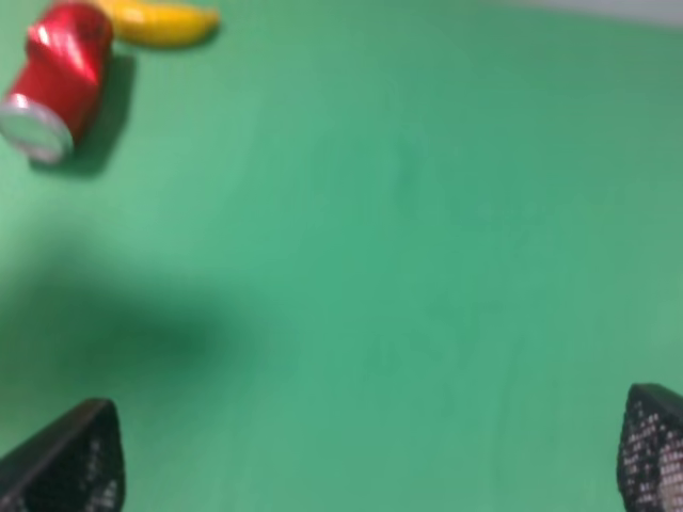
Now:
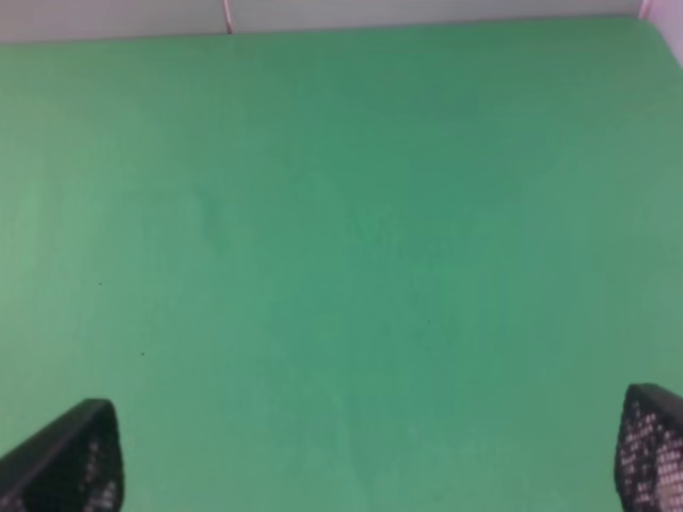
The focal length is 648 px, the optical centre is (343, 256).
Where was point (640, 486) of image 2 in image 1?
on the gripper
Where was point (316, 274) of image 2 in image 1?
[499, 267]
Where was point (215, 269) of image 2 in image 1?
[399, 233]
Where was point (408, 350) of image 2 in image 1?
[579, 376]
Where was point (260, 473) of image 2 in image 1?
[397, 449]
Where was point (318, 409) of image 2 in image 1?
[469, 405]
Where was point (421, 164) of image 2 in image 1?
[644, 179]
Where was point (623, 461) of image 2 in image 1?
on the gripper
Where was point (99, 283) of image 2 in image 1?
[290, 217]
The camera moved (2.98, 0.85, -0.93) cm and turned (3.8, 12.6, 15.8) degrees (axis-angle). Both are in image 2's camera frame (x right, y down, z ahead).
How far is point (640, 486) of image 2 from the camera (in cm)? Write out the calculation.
Same point in image 1: it moves with the camera, so can't triangulate
Estimated depth ≈ 10.9 cm
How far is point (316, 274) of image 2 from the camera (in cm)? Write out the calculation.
Same point in image 1: (499, 267)
Lens distortion: small
Without the rotation = (499, 267) rotated by (-3.8, -12.6, -15.8) degrees = (358, 286)
Shift in x = 358 - 316 = 42 px
Pixels from centre = 358 - 343 = 15 px
Depth = (focal length × move right - pixels from centre × move ahead) / shift = (648 × 2.98 - 15 × (-0.93)) / 42 = (1931.04 - (-13.95)) / 42 = 1944.99 / 42 = 46.3 cm
